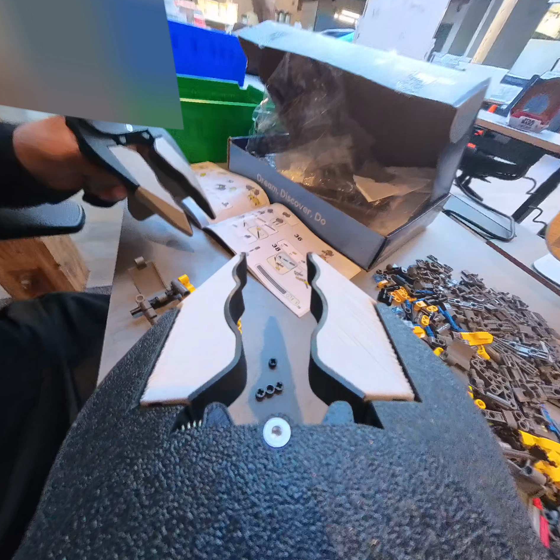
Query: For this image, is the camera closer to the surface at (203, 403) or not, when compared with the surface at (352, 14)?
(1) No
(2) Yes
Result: (2)
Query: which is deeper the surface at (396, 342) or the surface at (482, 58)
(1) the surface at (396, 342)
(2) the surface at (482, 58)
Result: (2)
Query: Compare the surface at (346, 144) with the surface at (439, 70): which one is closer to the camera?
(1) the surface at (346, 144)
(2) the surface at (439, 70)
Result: (2)
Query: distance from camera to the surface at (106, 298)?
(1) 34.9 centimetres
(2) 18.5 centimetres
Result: (1)
